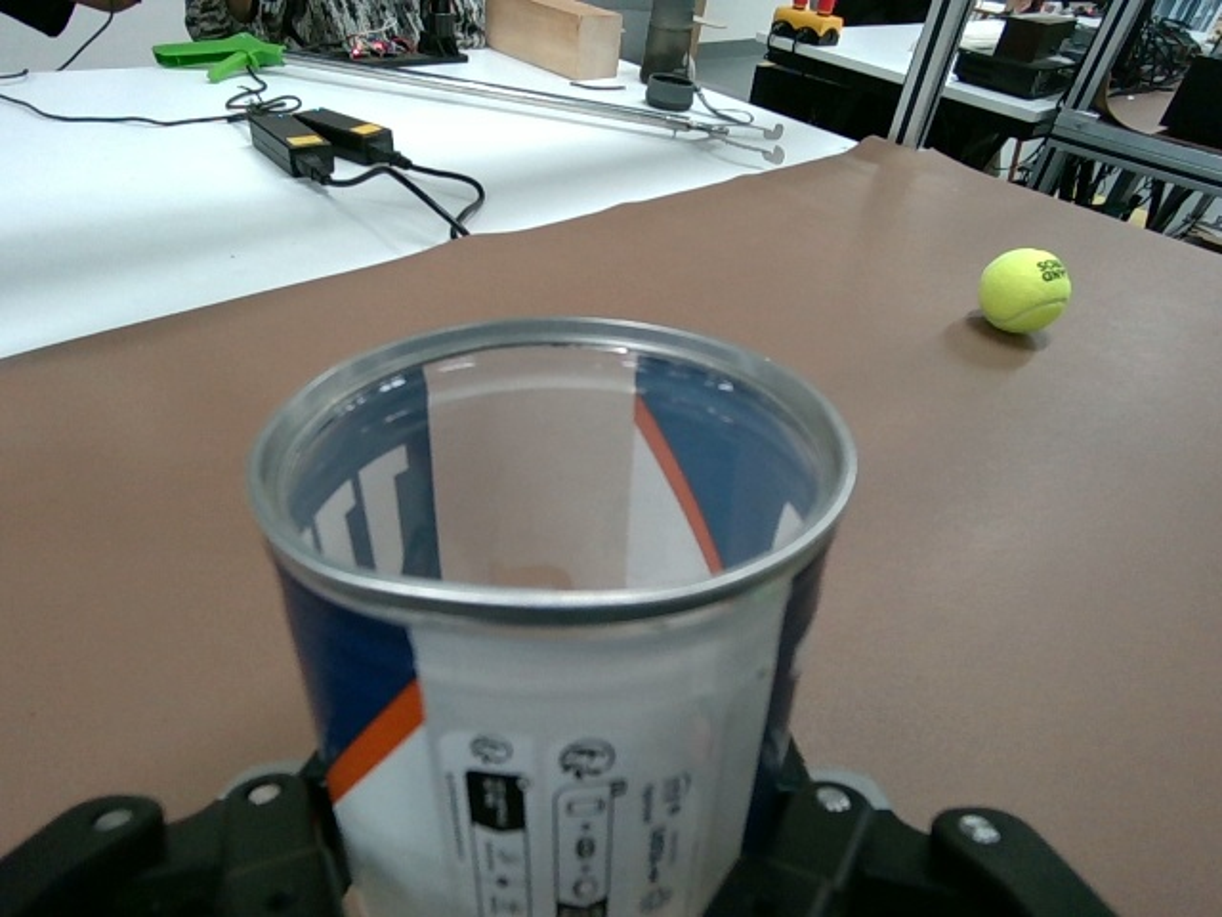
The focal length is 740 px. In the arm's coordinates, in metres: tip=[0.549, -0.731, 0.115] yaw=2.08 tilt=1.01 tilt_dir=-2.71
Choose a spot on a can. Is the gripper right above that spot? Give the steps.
Can: at (550, 629)
Where the gripper would land: below the picture
Gap right in the picture ≈ -0.008 m
Gap up in the picture ≈ -0.041 m (measured in the arm's xy plane; from this camera angle, the point appears above the landing spot)
Picture right, in the arm's axes = (cos(yaw), sin(yaw)) = (cos(2.08), sin(2.08)) = (-0.487, 0.873)
Picture up, in the arm's axes = (-sin(yaw), cos(yaw)) = (-0.873, -0.487)
Move = gap right × picture right + gap up × picture up = -0.008 × (-0.487, 0.873) + (-0.041) × (-0.873, -0.487) = (0.040, 0.013) m
Goal = tip + move = (0.549, -0.731) + (0.040, 0.013) = (0.589, -0.718) m
Length of the move = √(0.040² + 0.013²) = 0.042 m
Lined up (within 0.02 m)? 0.042 ≥ 0.02, so no
